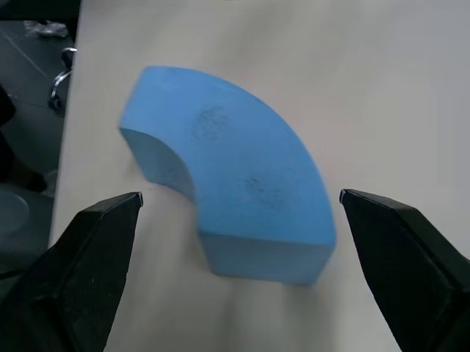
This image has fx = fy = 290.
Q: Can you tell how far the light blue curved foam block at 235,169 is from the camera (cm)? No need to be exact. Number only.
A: 11
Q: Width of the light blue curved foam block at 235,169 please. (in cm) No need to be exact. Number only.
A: 5
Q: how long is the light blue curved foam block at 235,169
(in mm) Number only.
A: 121
